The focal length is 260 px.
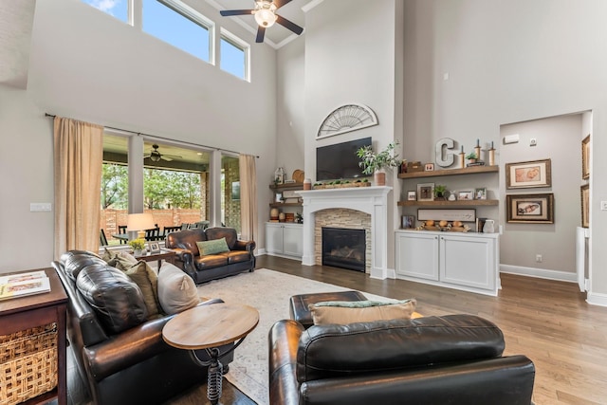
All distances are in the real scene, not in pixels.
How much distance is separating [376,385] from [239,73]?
23.1 ft

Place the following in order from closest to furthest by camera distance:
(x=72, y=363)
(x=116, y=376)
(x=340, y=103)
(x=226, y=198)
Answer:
(x=116, y=376), (x=72, y=363), (x=340, y=103), (x=226, y=198)

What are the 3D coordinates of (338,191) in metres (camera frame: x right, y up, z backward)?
(0.68, 0.22, -5.09)

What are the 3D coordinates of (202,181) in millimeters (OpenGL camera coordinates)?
(-2521, 521, -6484)

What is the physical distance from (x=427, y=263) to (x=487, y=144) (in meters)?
2.12

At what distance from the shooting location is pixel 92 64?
4152mm

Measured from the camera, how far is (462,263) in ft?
12.9

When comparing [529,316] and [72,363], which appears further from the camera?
[529,316]

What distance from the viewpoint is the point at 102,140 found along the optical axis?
423cm

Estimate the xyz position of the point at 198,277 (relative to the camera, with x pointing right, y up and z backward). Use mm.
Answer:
(-1670, -1194, -4141)

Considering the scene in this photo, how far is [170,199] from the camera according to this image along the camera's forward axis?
19.9 ft

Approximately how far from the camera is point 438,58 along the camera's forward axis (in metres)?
4.64

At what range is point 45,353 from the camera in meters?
1.55

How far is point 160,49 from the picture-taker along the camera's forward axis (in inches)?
195

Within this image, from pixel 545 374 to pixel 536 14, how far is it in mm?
4686

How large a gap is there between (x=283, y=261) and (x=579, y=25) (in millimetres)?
6050

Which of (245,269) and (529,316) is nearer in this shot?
(529,316)

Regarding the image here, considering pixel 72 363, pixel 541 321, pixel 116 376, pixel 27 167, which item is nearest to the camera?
pixel 116 376

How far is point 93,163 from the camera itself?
13.5 ft

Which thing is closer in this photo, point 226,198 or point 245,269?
point 245,269

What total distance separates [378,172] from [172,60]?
179 inches

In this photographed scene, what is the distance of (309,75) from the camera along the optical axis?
5.92 metres

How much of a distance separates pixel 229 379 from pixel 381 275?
10.8 feet
